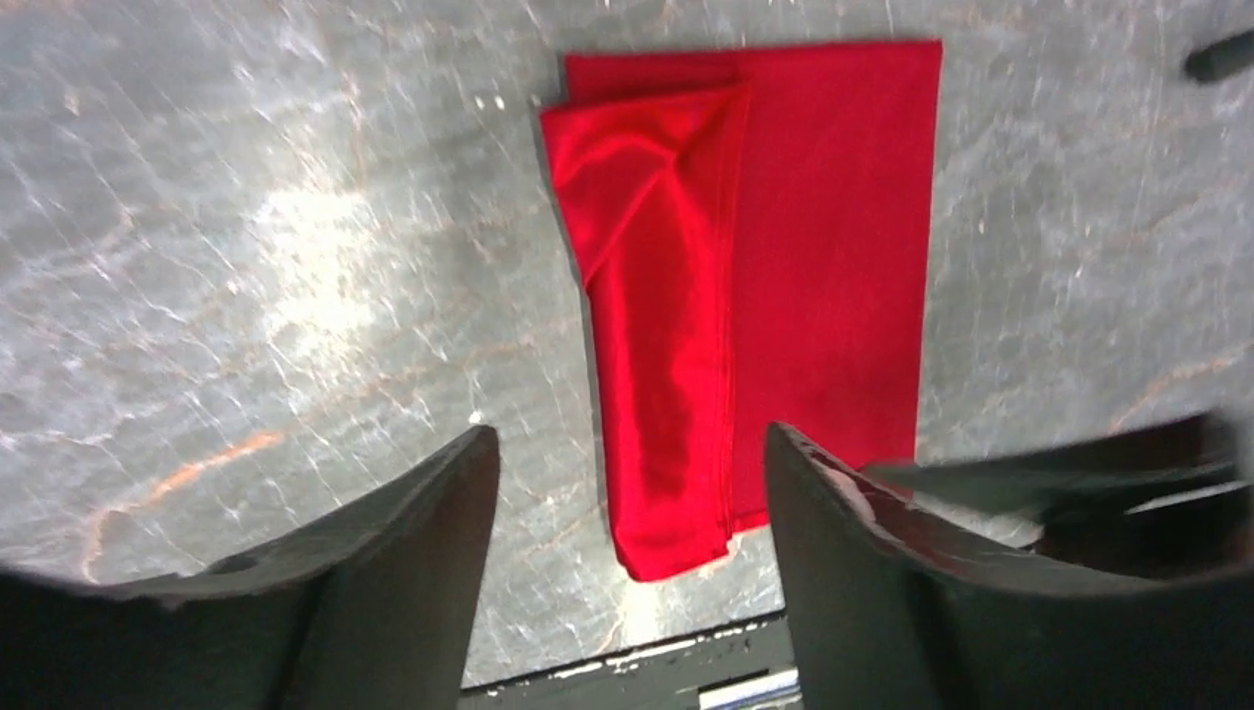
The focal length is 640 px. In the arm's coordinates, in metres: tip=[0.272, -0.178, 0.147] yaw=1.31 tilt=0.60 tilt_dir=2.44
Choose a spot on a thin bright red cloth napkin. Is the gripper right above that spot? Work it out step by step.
Thin bright red cloth napkin: pixel (743, 159)
Going straight down, the gripper lands at: (539, 295)
Error right in the image ≈ 0.089 m
Error up in the image ≈ 0.055 m
Image right, in the arm's axes = (cos(yaw), sin(yaw)) = (cos(1.31), sin(1.31)) = (0.258, 0.966)
Image up, in the arm's axes = (-sin(yaw), cos(yaw)) = (-0.966, 0.258)
Move = error right × image right + error up × image up = 0.089 × (0.258, 0.966) + 0.055 × (-0.966, 0.258) = (-0.030, 0.100) m
Goal = tip + move = (0.272, -0.178) + (-0.030, 0.100) = (0.242, -0.078) m
Distance to move = √((-0.030)² + 0.100²) = 0.104 m
Lined up (within 0.02 m)? 0.104 ≥ 0.02, so no
